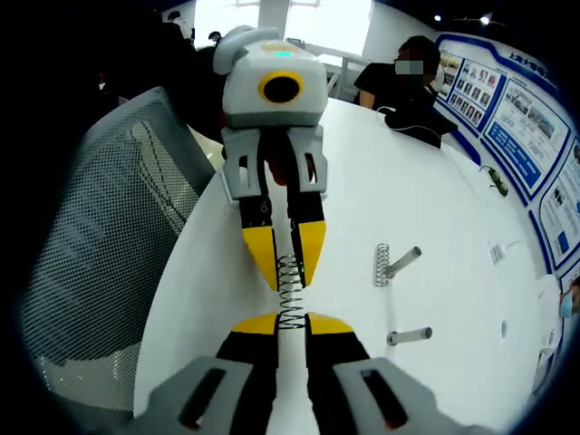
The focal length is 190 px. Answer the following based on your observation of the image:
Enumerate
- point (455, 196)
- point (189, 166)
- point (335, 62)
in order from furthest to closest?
point (335, 62) > point (455, 196) > point (189, 166)

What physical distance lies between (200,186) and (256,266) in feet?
0.52

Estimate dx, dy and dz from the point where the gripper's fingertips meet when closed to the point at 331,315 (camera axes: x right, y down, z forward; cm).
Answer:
(3.4, 2.9, 4.7)

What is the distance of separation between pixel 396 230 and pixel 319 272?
134 mm

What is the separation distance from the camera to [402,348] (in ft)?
0.50

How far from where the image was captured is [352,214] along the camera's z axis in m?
0.25

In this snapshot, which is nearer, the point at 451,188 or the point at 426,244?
the point at 426,244

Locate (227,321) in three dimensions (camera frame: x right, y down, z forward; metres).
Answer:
(-0.062, 0.092, 0.158)

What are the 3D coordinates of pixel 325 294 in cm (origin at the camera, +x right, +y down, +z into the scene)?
(3.4, 7.2, 18.5)

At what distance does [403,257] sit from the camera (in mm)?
174

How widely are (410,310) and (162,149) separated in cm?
36.6

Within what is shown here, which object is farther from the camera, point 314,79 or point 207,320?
point 207,320

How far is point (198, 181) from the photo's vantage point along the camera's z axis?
0.839 ft

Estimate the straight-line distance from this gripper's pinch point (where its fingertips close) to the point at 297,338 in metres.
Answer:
0.06

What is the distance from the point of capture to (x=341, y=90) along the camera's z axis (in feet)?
3.05

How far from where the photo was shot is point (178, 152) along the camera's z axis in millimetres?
213

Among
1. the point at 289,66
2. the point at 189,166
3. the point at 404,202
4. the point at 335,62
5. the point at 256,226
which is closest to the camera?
the point at 289,66

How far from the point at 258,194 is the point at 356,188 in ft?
0.65

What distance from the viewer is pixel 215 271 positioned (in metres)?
0.18

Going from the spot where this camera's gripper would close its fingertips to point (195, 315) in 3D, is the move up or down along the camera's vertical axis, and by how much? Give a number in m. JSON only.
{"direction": "down", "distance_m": 0.028}

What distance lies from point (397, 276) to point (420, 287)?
40 millimetres

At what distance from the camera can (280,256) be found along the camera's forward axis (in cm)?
20.4

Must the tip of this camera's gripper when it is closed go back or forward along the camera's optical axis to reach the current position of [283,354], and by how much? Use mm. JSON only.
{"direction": "forward", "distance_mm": 21}

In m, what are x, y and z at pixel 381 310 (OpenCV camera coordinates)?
(0.097, 0.094, 0.179)

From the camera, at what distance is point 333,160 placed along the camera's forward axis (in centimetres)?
31.5

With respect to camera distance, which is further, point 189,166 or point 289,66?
point 189,166

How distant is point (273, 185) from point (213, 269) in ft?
0.46
